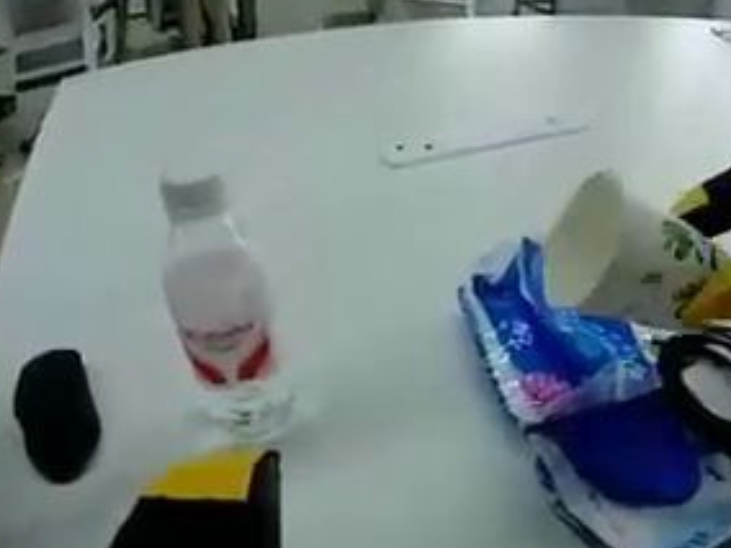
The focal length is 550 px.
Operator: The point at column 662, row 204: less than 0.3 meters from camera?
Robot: no
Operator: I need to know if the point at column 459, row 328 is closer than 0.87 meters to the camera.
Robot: yes
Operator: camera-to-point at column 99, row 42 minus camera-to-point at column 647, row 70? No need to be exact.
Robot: approx. 1.40 meters
